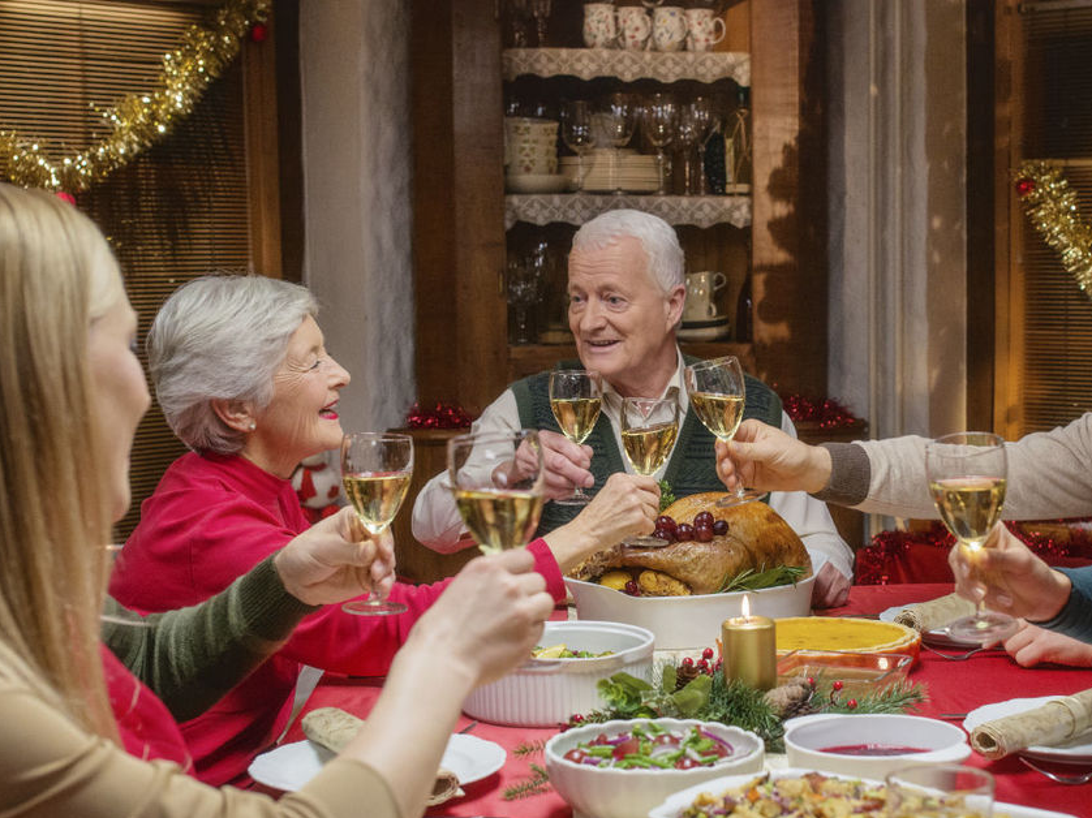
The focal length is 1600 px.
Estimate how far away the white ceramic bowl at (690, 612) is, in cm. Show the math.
Endpoints: (572, 613), (811, 612)
Actual size ≈ 38.5 cm
Size in pixels = √((811 − 572)² + (613 − 612)²) = 239 px
Distance = focal length × actual size / size in pixels = 1600 × 38.5 / 239 = 257.7 cm
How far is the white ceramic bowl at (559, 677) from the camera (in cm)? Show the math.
Endpoints: (473, 718), (639, 627)
Actual size ≈ 25.0 cm
Size in pixels = √((639 − 473)² + (718 − 627)²) = 189 px
Distance = focal length × actual size / size in pixels = 1600 × 25.0 / 189 = 211.6 cm
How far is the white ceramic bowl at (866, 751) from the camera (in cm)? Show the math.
Endpoints: (785, 746), (970, 747)
Actual size ≈ 21.1 cm
Size in pixels = √((970 − 785)² + (747 − 746)²) = 185 px
Distance = focal length × actual size / size in pixels = 1600 × 21.1 / 185 = 182.5 cm
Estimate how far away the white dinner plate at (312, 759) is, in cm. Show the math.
Endpoints: (248, 767), (506, 757)
Actual size ≈ 30.0 cm
Size in pixels = √((506 − 248)² + (767 − 757)²) = 258 px
Distance = focal length × actual size / size in pixels = 1600 × 30.0 / 258 = 186.0 cm
